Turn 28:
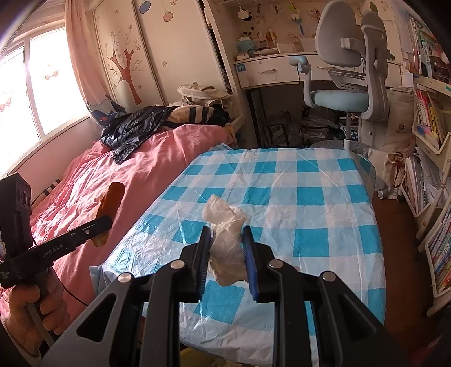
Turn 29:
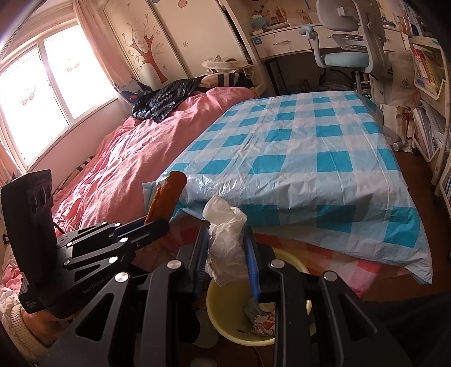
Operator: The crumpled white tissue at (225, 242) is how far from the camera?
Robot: 11.1 centimeters
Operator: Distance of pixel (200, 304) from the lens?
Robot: 45.8 centimeters
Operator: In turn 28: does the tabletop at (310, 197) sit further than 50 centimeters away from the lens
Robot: no
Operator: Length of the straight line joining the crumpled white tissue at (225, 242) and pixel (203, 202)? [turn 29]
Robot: 21.3 centimeters
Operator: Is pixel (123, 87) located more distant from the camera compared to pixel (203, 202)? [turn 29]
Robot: yes
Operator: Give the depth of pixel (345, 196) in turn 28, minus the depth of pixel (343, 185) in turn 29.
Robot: 9.6 centimeters
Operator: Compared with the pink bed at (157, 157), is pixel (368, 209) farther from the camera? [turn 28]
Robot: no
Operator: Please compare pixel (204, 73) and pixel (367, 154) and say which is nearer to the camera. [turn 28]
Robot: pixel (367, 154)
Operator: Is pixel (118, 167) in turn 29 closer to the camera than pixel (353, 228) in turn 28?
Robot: no
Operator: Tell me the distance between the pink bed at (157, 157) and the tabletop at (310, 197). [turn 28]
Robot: 48.8 centimeters
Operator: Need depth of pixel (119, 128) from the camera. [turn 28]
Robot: 107.7 centimeters
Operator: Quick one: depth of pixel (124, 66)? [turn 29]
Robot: 115.1 centimeters
